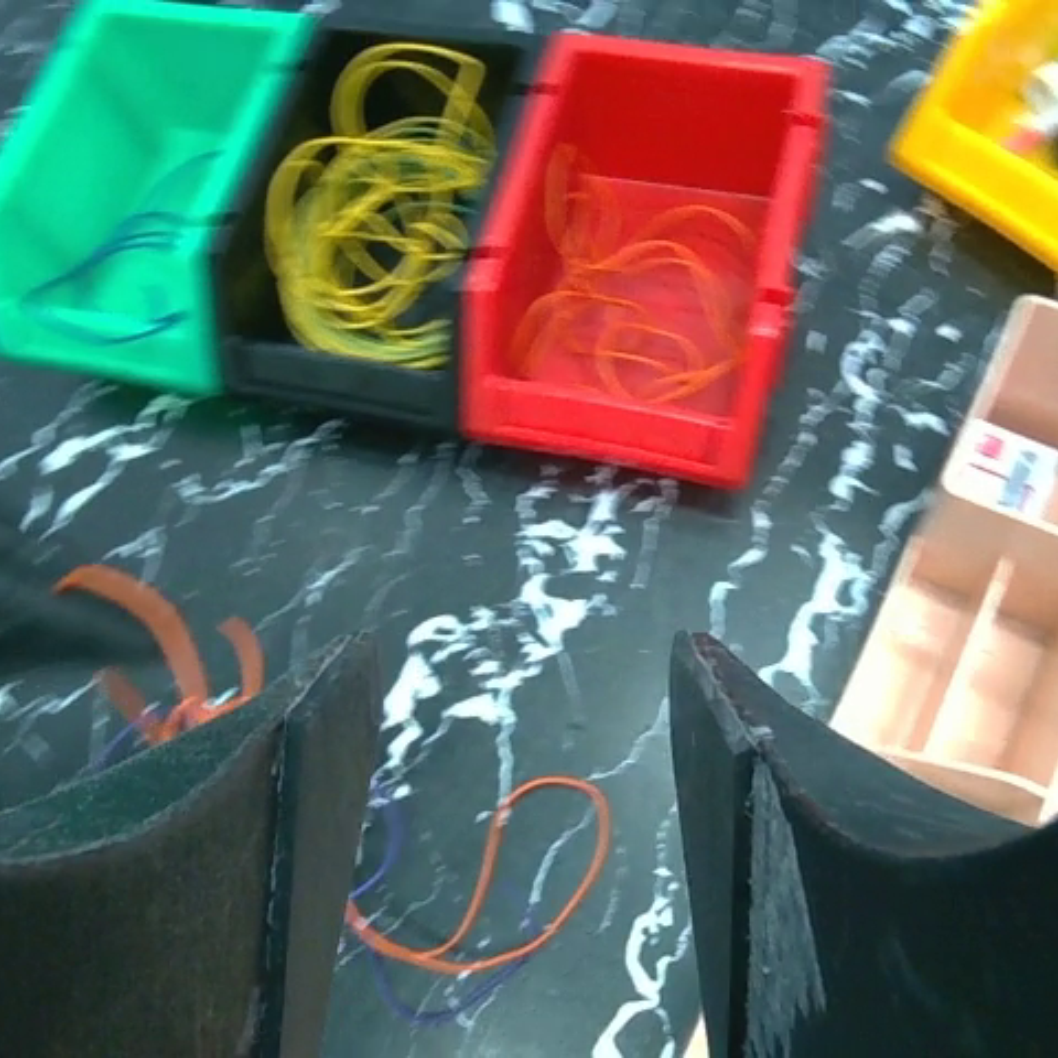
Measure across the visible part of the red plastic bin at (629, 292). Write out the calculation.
Actual size ≈ 12.2 cm
Edges: (488, 221), (789, 277)
Size in the image = √((789 - 488)² + (277 - 221)²) = 306 px
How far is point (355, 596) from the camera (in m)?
0.42
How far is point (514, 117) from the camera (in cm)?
40.8
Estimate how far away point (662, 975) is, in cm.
34.9
